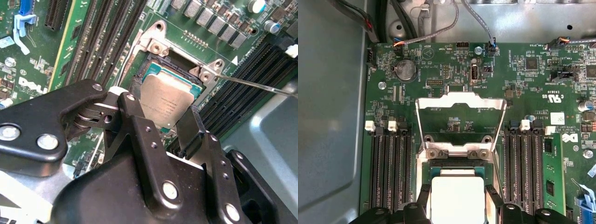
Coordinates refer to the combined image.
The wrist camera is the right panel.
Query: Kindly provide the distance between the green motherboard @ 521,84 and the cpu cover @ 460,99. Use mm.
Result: About 87 millimetres, straight-line.
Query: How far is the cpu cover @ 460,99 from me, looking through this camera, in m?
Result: 0.121 metres or so.
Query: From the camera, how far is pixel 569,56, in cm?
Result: It's roughly 17.9 centimetres from the lens.
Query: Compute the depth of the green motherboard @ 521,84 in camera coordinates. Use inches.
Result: Somewhere near 7.0 inches.
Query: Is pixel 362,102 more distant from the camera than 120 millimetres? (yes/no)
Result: yes
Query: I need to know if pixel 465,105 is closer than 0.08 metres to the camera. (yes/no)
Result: no
